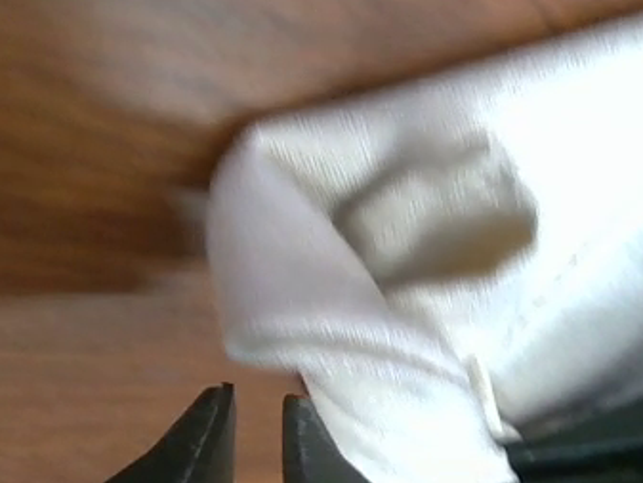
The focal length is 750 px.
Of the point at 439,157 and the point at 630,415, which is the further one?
the point at 630,415

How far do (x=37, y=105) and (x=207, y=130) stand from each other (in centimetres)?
3.2

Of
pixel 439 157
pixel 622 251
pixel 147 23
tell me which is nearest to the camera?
pixel 147 23

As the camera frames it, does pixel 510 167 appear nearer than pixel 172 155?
No

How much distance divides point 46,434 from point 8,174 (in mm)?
72

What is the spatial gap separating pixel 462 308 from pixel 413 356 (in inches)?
1.01

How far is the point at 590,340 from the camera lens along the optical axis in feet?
0.845

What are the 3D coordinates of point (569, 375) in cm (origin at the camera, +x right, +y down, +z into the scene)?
(8.8, 4.8, 26.5)

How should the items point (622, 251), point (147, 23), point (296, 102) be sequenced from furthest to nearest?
point (622, 251) → point (296, 102) → point (147, 23)

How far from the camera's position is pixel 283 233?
0.148 meters

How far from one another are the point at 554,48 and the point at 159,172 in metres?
0.094

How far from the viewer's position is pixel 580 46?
0.573 ft

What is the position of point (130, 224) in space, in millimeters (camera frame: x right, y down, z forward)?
(-38, -3, 149)

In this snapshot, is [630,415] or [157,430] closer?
[157,430]

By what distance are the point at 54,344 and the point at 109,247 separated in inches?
1.06

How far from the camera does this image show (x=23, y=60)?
4.76 inches

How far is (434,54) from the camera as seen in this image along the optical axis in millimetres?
159

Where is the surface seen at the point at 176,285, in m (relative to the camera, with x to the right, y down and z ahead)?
(-0.032, 0.010, 0.164)

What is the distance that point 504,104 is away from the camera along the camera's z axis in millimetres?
172

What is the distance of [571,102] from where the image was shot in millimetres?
180

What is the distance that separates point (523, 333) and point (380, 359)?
90 mm

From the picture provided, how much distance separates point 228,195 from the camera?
0.485 feet

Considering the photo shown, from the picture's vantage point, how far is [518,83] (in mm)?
170
